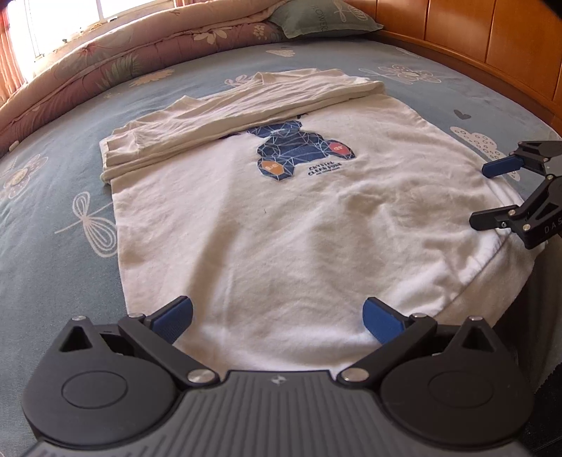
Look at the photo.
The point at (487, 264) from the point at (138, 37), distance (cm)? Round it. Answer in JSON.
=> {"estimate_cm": 105}
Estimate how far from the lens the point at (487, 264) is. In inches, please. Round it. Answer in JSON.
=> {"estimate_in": 6}
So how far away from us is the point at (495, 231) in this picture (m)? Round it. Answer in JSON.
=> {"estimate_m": 0.18}
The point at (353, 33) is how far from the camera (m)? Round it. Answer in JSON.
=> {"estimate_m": 0.80}
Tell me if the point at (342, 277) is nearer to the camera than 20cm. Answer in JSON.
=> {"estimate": true}
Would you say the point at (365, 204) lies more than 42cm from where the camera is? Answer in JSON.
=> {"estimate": false}
